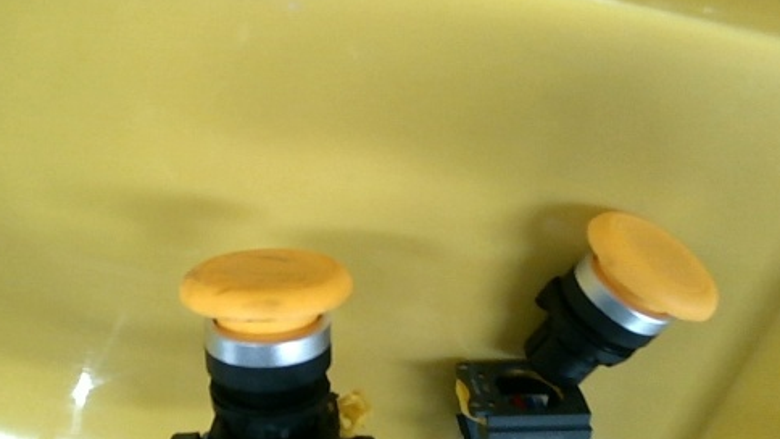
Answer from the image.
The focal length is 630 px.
Can you estimate how wide the yellow-orange cap seen at 645,267 actually is? Answer: Roughly 3.8 cm.
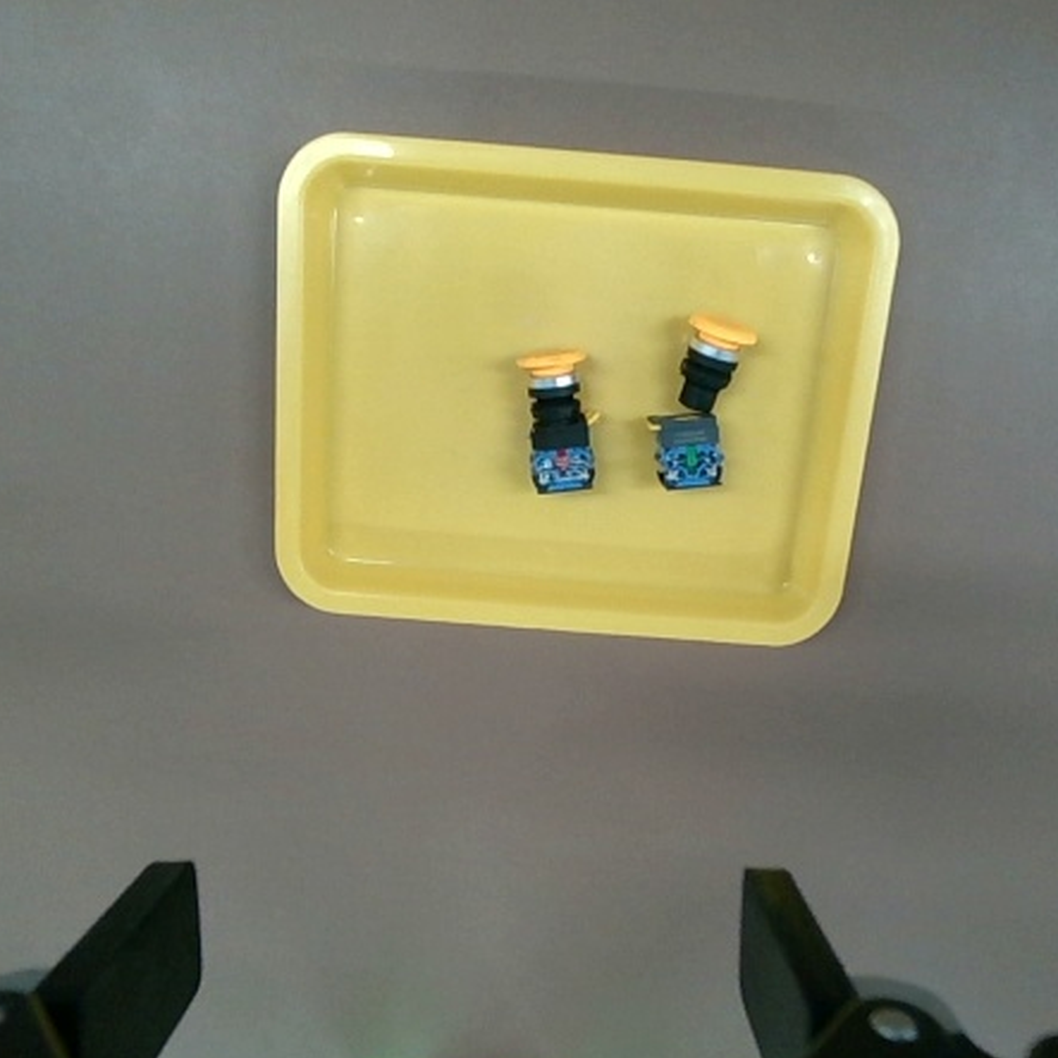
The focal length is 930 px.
Can you estimate how wide the yellow tray seen at 435,259 actually is? Answer: Roughly 33.0 cm.
